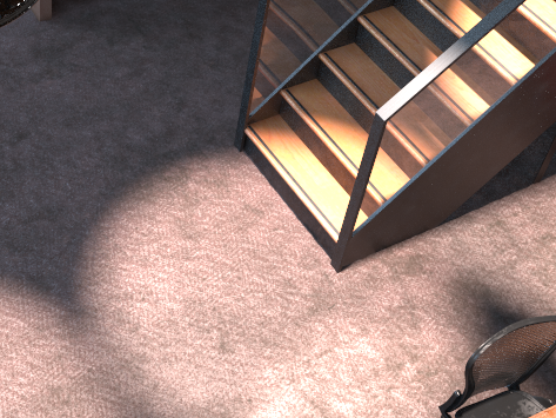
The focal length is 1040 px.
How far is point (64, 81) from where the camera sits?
7201 millimetres

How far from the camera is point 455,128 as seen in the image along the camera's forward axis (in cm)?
608

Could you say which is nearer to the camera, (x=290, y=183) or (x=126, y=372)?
(x=126, y=372)

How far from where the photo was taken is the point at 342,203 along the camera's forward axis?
6550 mm

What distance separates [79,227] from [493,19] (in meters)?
2.72

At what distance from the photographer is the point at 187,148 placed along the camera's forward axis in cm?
695

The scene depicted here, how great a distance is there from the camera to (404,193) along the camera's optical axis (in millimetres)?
6265

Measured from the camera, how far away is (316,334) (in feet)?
20.1

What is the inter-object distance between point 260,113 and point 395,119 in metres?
1.45

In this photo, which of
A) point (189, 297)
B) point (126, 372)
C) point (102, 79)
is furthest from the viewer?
point (102, 79)

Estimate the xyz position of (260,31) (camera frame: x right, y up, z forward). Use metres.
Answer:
(-0.10, 1.07, 6.26)

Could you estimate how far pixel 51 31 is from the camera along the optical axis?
7538 mm

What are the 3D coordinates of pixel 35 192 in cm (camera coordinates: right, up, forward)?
(-153, 10, 649)

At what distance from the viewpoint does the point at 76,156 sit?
675cm

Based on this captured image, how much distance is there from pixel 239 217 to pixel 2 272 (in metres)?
1.52

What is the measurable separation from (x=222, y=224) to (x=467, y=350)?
5.33 ft

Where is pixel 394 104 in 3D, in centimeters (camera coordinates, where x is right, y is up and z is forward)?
(60, 55, 551)

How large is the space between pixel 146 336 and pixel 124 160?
137 centimetres

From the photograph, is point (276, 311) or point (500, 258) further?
point (500, 258)

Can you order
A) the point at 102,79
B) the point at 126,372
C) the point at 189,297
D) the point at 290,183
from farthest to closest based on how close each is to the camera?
the point at 102,79 → the point at 290,183 → the point at 189,297 → the point at 126,372

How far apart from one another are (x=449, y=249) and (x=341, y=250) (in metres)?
0.81

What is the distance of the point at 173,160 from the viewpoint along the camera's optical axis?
685 cm

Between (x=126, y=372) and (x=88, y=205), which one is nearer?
(x=126, y=372)
